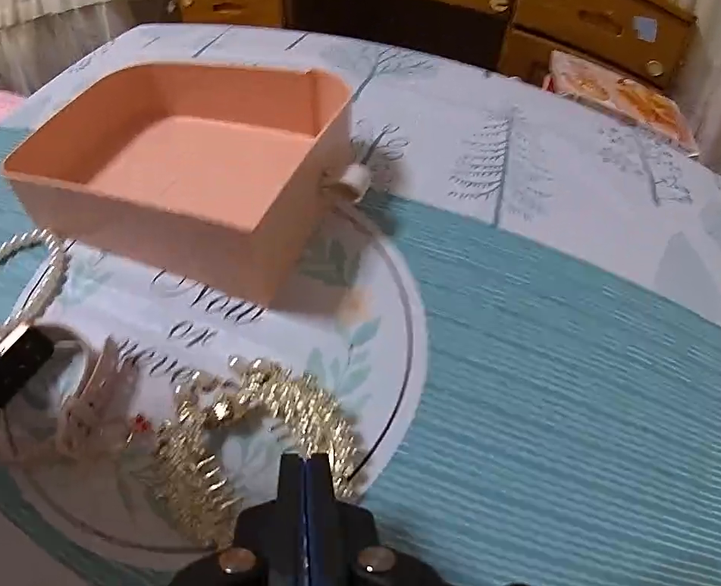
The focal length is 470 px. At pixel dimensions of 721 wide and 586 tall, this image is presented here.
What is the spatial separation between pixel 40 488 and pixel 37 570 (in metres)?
0.035

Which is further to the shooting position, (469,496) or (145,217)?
(145,217)

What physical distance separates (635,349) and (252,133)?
0.253m

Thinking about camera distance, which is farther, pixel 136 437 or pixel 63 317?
pixel 63 317

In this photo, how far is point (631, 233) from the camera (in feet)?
0.818

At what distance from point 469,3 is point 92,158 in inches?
32.04

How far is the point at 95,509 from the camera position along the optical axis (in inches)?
5.48

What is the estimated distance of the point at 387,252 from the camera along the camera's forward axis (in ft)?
0.733

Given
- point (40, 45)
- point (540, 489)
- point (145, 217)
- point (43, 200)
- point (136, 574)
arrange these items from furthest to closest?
1. point (40, 45)
2. point (43, 200)
3. point (145, 217)
4. point (540, 489)
5. point (136, 574)

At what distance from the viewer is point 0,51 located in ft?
3.704

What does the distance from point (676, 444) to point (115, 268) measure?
28.5 centimetres

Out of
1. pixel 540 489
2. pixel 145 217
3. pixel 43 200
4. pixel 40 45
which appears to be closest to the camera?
pixel 540 489

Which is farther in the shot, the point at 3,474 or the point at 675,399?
the point at 675,399

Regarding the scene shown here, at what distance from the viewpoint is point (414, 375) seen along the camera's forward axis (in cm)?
18.4

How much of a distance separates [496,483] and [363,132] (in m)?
0.220

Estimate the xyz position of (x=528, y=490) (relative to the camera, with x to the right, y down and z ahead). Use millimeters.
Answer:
(66, 72, 157)

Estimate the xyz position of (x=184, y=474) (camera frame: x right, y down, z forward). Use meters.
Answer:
(-0.064, 0.066, 0.151)

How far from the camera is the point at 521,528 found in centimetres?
14.8

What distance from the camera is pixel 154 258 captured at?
0.203 meters

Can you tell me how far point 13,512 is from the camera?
0.132 meters

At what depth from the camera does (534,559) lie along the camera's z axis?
14.1cm

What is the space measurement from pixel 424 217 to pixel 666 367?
0.484ft

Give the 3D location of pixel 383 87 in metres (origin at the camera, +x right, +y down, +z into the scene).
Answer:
(0.020, -0.155, 0.325)
